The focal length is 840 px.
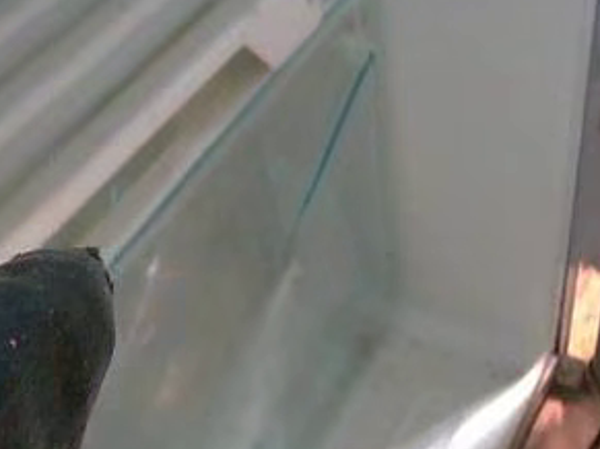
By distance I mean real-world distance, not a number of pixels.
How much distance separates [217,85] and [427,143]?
0.121 metres

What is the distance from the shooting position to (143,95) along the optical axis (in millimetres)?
229

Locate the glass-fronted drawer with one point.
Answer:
(254, 223)

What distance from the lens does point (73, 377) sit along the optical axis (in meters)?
0.085

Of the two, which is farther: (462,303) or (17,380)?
(462,303)

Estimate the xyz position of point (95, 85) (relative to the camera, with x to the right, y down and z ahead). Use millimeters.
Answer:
(-56, -38, 232)

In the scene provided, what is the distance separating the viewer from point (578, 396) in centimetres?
45.7

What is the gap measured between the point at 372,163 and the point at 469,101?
63 millimetres

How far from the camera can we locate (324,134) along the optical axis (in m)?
0.314

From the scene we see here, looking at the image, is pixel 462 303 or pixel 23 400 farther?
pixel 462 303

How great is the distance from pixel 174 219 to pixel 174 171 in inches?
0.61

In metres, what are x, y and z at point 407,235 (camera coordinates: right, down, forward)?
(0.052, 0.006, 0.403)

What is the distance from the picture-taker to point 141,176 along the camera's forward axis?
233mm

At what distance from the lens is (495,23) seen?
0.282m

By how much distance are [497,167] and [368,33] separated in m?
0.078

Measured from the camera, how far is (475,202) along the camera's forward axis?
36.0cm

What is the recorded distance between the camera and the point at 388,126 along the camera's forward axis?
34.7 cm
